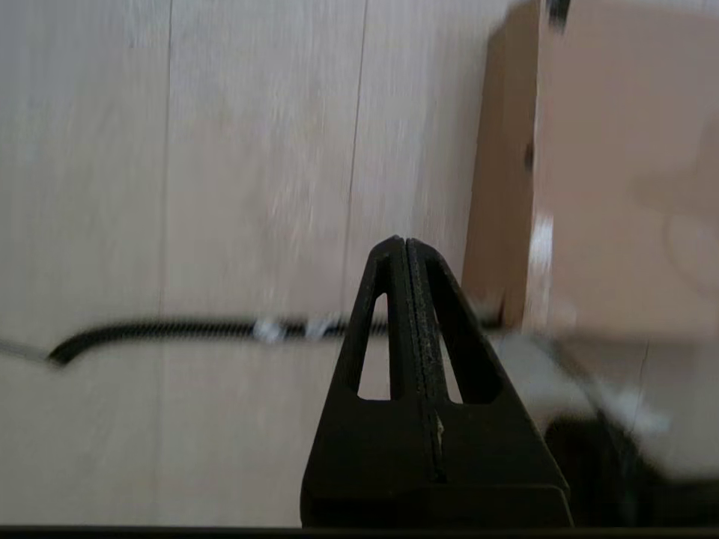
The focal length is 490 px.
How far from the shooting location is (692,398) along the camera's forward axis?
2.144 ft

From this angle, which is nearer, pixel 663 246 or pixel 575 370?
pixel 663 246

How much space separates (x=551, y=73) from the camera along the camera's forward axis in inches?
17.62

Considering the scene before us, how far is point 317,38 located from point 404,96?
0.381 ft

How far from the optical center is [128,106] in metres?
0.528

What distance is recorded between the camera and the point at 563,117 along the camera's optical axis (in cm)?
44.7

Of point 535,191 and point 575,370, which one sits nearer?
point 535,191

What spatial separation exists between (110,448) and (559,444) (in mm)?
534

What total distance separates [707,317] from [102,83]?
0.660m

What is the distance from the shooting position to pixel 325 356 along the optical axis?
22.97 inches

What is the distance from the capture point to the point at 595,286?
0.445 meters

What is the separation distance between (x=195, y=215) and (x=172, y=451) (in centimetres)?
28.2

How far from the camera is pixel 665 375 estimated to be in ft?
2.117

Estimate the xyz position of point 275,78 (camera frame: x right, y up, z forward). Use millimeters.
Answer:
(-95, 213, 544)

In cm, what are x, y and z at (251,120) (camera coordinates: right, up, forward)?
(-12.2, 16.6, 54.6)

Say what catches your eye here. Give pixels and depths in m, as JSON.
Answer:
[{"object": "shoebox", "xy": [668, 172], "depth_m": 0.460}]

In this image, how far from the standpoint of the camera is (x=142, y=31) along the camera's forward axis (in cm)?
52.2
